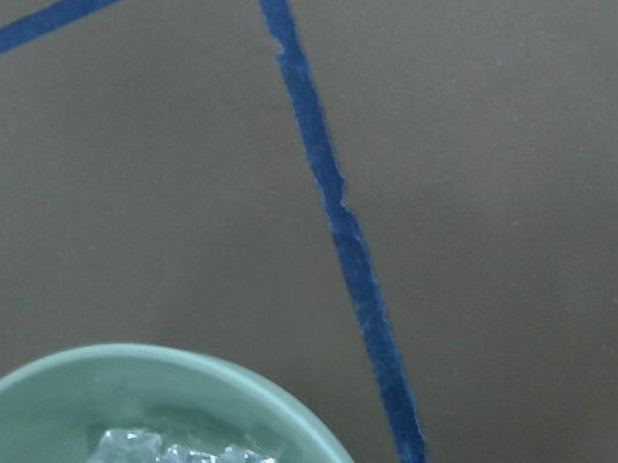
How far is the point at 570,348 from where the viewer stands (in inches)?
6.50

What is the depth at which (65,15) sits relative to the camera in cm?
21.4

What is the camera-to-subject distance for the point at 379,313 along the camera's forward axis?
0.586 feet

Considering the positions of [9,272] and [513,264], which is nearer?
[513,264]

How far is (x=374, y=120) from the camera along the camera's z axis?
18.4 centimetres

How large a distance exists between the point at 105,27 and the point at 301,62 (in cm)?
7.6

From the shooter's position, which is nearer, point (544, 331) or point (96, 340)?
point (544, 331)

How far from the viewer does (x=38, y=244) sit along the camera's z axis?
0.209 metres

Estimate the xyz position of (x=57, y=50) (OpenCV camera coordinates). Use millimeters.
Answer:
(-94, -68, 214)

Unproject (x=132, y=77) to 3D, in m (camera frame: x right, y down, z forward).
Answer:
(-0.063, -0.055, 0.206)

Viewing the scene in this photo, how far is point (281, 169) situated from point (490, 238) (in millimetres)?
72

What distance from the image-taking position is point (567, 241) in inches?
6.60

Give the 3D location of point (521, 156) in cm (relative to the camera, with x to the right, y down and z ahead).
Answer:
(6.6, -2.3, 17.3)

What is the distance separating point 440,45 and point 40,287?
0.539 ft

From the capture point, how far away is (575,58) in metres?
0.171

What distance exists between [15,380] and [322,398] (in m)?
0.089

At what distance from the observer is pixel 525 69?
0.572ft

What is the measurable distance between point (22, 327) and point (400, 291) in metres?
0.139

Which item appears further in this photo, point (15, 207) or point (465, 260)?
point (15, 207)

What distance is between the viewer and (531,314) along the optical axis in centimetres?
16.8

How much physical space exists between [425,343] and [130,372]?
0.288 ft
